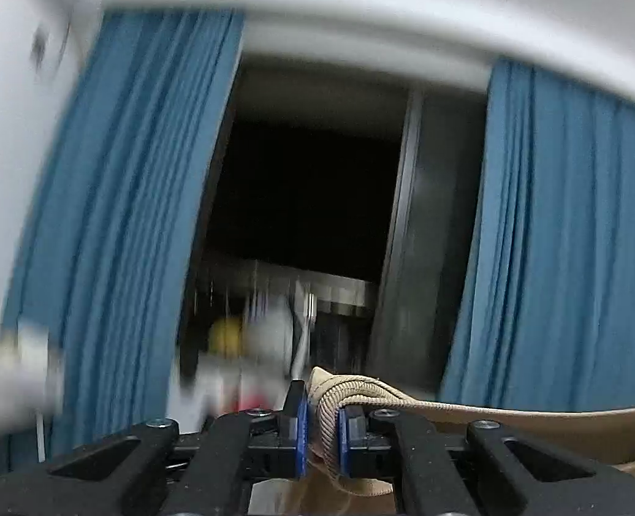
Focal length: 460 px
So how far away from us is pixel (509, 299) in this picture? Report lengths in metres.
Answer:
1.716 m
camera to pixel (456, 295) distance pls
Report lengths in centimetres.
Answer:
190.7 cm
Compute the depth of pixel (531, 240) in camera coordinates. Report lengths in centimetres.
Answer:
174.8 cm
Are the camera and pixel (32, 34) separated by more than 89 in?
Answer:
no
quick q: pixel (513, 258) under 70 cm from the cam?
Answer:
no
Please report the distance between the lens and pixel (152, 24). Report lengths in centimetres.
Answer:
188.4 cm
